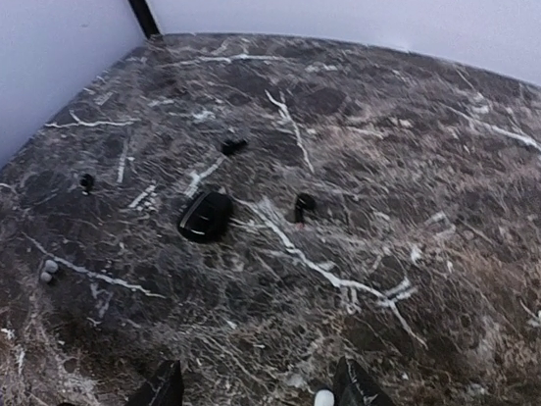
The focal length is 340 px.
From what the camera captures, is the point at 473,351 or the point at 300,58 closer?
the point at 473,351

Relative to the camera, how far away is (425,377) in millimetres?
197

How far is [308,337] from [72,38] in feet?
2.524

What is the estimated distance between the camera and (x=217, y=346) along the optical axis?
0.245m

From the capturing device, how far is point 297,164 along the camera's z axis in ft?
1.138

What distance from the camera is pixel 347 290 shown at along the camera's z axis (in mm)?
252

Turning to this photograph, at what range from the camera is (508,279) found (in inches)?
8.74

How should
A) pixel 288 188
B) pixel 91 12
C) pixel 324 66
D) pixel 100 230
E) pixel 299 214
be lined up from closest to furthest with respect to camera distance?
pixel 299 214, pixel 288 188, pixel 100 230, pixel 324 66, pixel 91 12

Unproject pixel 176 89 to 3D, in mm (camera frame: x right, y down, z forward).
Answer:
(-150, -184, 508)

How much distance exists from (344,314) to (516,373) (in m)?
0.145

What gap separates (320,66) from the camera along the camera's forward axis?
0.458 m

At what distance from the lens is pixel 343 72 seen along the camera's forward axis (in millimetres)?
436

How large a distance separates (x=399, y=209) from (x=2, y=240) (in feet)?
1.725

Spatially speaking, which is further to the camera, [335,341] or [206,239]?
[206,239]

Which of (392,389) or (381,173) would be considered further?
(381,173)

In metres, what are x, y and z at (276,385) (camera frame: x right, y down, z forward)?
(0.006, 0.131, 0.217)

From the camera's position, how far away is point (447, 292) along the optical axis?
231 millimetres

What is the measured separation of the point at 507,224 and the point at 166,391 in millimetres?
298

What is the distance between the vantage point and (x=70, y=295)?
0.302 m

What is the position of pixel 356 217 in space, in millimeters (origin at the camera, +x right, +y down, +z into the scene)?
(76, 12, 292)

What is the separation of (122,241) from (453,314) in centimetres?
32.1

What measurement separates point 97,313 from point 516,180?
43.2 centimetres

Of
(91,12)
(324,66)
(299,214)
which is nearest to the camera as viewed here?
(299,214)
